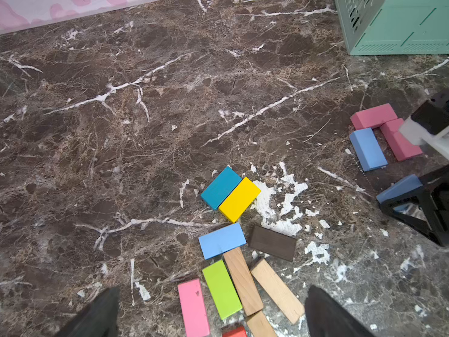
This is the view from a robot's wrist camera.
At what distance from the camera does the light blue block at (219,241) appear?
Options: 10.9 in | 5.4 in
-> 10.9 in
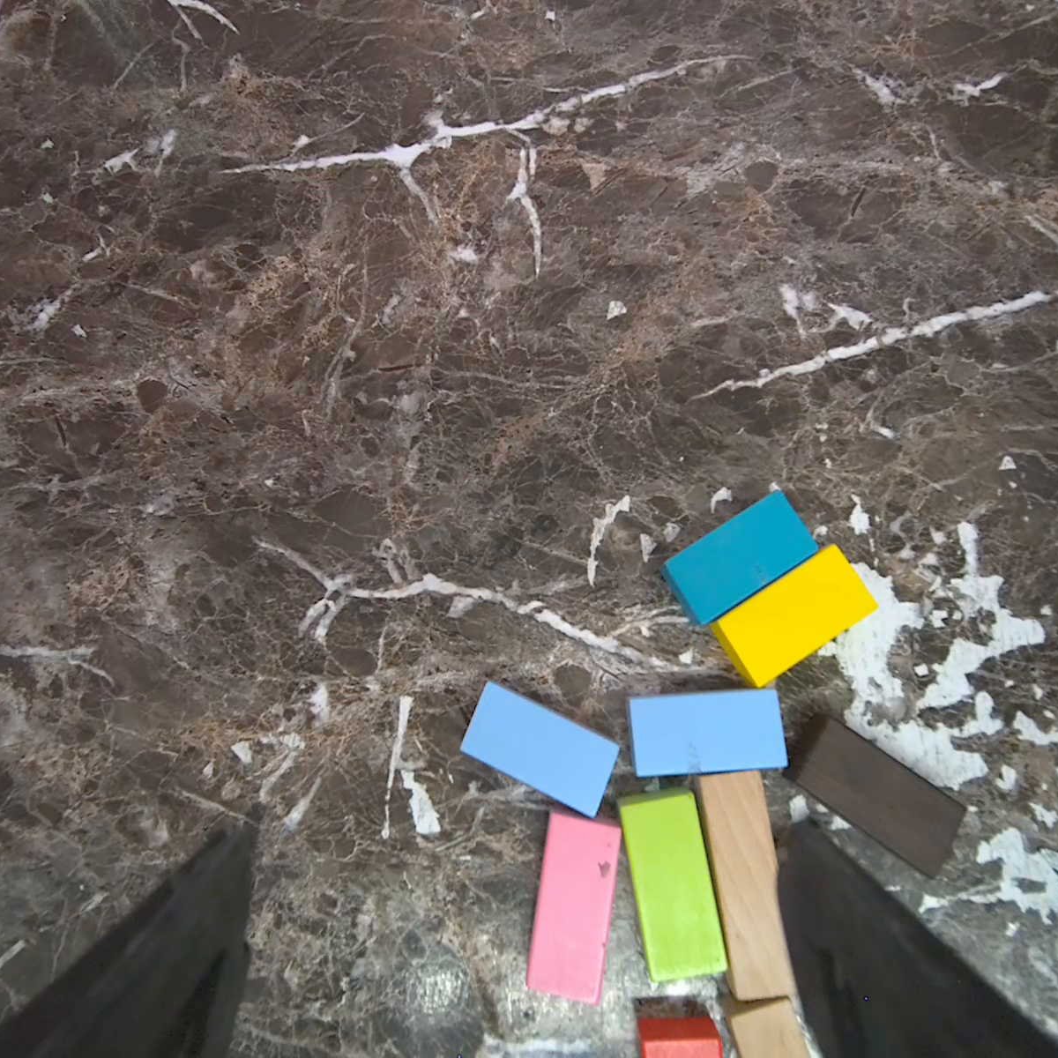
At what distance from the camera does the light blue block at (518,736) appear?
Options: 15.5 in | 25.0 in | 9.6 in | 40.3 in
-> 9.6 in
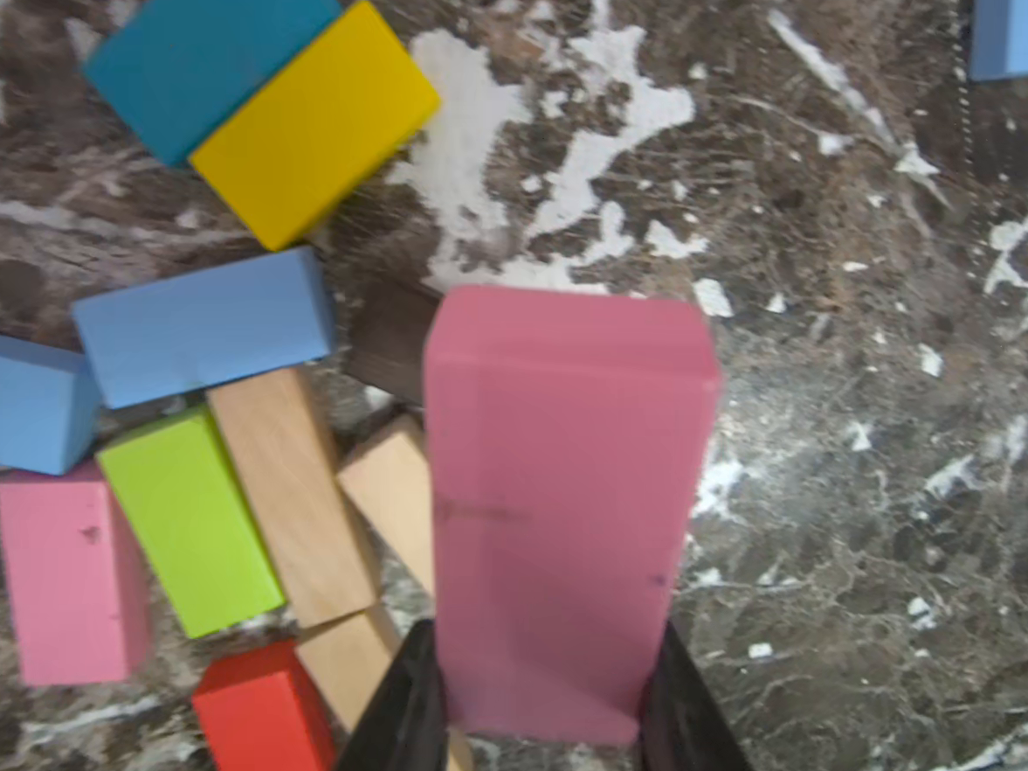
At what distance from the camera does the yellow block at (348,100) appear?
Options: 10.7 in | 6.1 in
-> 6.1 in
